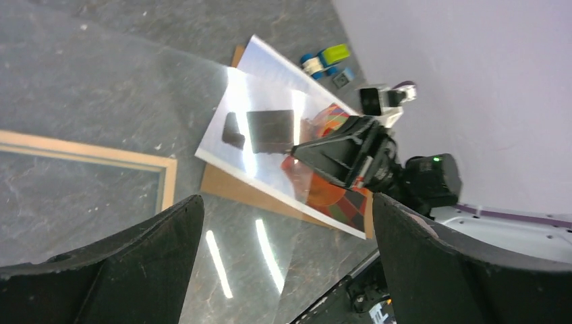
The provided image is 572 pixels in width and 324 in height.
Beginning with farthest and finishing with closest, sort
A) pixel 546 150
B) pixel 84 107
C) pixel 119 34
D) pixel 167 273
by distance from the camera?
pixel 546 150
pixel 119 34
pixel 84 107
pixel 167 273

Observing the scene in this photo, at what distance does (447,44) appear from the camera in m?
0.688

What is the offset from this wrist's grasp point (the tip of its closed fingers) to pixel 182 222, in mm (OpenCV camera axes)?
(-42, 5, -31)

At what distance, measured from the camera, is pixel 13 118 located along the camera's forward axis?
350mm

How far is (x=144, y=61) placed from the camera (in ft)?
1.517

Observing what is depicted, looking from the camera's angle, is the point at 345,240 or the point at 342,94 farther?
the point at 342,94

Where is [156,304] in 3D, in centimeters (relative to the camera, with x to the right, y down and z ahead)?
(-4.4, 4.6, 9.5)

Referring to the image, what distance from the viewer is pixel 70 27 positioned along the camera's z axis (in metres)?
0.412

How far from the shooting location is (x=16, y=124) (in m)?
0.350

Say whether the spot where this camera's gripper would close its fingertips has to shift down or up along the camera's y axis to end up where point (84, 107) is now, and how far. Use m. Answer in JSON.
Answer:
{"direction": "up", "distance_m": 0.095}

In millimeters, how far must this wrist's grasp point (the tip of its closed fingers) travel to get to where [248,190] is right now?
367

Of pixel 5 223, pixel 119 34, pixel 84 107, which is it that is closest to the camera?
pixel 5 223

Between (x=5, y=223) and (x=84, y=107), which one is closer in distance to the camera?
(x=5, y=223)

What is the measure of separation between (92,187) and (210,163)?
165 mm

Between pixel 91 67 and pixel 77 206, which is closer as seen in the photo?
pixel 77 206

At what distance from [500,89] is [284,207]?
54.1 cm

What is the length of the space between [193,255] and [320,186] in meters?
0.486

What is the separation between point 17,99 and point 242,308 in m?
0.413

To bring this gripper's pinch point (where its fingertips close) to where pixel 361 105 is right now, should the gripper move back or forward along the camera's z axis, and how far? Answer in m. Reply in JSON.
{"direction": "forward", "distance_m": 0.281}

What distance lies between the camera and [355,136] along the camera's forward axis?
1.239ft

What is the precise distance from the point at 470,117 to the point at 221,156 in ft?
1.947

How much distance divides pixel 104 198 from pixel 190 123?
170 millimetres

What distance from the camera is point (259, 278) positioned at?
1.583ft

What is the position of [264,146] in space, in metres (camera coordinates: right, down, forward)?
(-0.049, -0.031, 0.551)

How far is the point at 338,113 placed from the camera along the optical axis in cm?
69.2

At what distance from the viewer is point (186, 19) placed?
527 mm

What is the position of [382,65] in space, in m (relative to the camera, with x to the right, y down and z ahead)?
(0.258, -0.277, 0.821)
